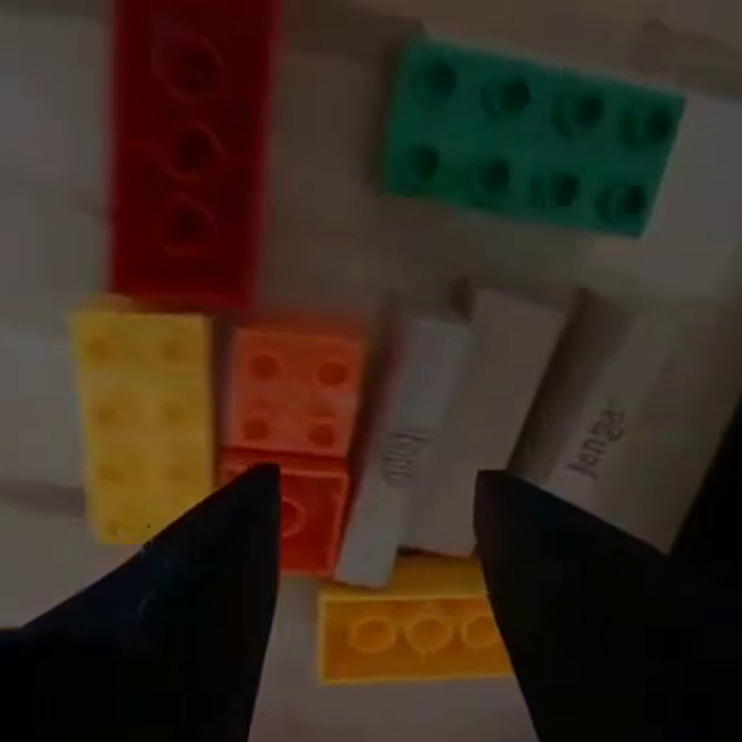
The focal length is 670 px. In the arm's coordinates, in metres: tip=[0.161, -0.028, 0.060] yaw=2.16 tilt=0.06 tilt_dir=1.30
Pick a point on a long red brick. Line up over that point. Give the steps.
Long red brick: pixel (194, 145)
Where the gripper would land: (358, 360)
Error right in the picture ~ -0.036 m
Error up in the picture ~ 0.048 m
Picture right, in the arm's axes = (cos(yaw), sin(yaw)) = (cos(2.16), sin(2.16)) = (-0.556, 0.831)
Picture up, in the arm's axes = (-sin(yaw), cos(yaw)) = (-0.831, -0.556)
Move = error right * picture right + error up * picture up = -0.036 * (-0.556, 0.831) + 0.048 * (-0.831, -0.556) = (-0.020, -0.057) m
Target = tip + move = (0.161, -0.028) + (-0.020, -0.057) = (0.141, -0.085) m
Length of the move = sqrt((-0.020)**2 + (-0.057)**2) = 0.060 m
Lined up before moving (within 0.02 m)? 0.060 >= 0.02, so no
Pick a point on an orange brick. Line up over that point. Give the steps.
Orange brick: pixel (297, 392)
Where the gripper would land: (358, 360)
Error right in the picture ~ -0.014 m
Error up in the picture ~ -0.007 m
Picture right, in the arm's axes = (cos(yaw), sin(yaw)) = (cos(2.16), sin(2.16)) = (-0.556, 0.831)
Picture up, in the arm's axes = (-sin(yaw), cos(yaw)) = (-0.831, -0.556)
Move = error right * picture right + error up * picture up = -0.014 * (-0.556, 0.831) + (-0.007) * (-0.831, -0.556) = (0.014, -0.008) m
Target = tip + move = (0.161, -0.028) + (0.014, -0.008) = (0.175, -0.036) m
Length of the move = sqrt(0.014**2 + (-0.008)**2) = 0.016 m
Lined up before moving (within 0.02 m)? 0.016 < 0.02, so yes
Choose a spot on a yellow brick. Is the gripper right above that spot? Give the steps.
Yellow brick: pixel (141, 415)
Where the gripper would land: (358, 360)
Error right in the picture ~ -0.052 m
Error up in the picture ~ -0.012 m
Picture right, in the arm's axes = (cos(yaw), sin(yaw)) = (cos(2.16), sin(2.16)) = (-0.556, 0.831)
Picture up, in the arm's axes = (-sin(yaw), cos(yaw)) = (-0.831, -0.556)
Move = error right * picture right + error up * picture up = -0.052 * (-0.556, 0.831) + (-0.012) * (-0.831, -0.556) = (0.039, -0.037) m
Target = tip + move = (0.161, -0.028) + (0.039, -0.037) = (0.200, -0.065) m
Length of the move = sqrt(0.039**2 + (-0.037)**2) = 0.054 m
Lined up (within 0.02 m)? 0.054 >= 0.02, so no
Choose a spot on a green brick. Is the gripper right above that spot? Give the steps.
Green brick: pixel (532, 132)
Where the gripper would land: (358, 360)
Error right in the picture ~ 0.037 m
Error up in the picture ~ 0.051 m
Picture right, in the arm's axes = (cos(yaw), sin(yaw)) = (cos(2.16), sin(2.16)) = (-0.556, 0.831)
Picture up, in the arm's axes = (-sin(yaw), cos(yaw)) = (-0.831, -0.556)
Move = error right * picture right + error up * picture up = 0.037 * (-0.556, 0.831) + 0.051 * (-0.831, -0.556) = (-0.063, 0.002) m
Target = tip + move = (0.161, -0.028) + (-0.063, 0.002) = (0.098, -0.026) m
Length of the move = sqrt((-0.063)**2 + 0.002**2) = 0.063 m
Lined up (within 0.02 m)? 0.063 >= 0.02, so no
